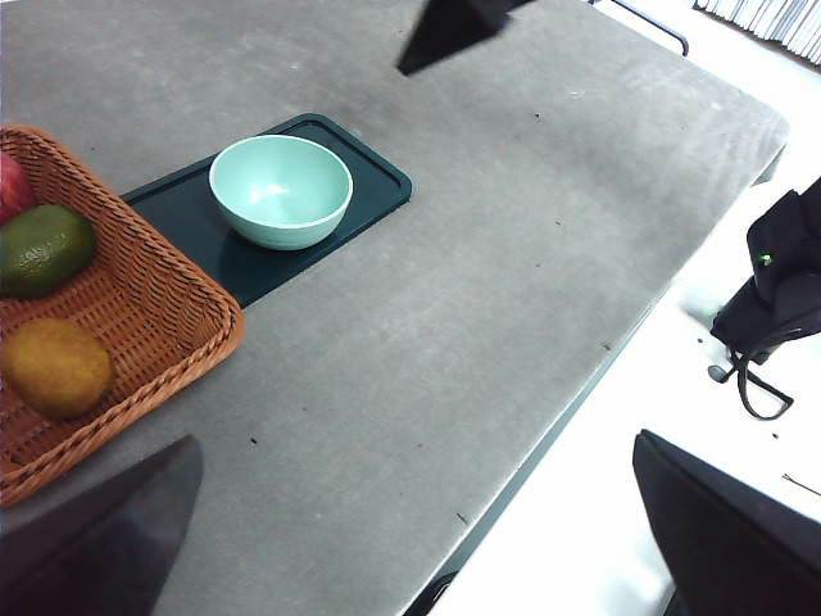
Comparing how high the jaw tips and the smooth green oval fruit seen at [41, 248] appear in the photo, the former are lower.
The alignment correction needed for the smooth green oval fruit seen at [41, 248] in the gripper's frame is 271 mm left and 35 mm down.
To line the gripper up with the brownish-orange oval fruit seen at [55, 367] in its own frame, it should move 230 mm left and 93 mm down.
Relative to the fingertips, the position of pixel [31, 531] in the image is lower.
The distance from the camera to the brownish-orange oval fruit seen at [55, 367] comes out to 368 mm.
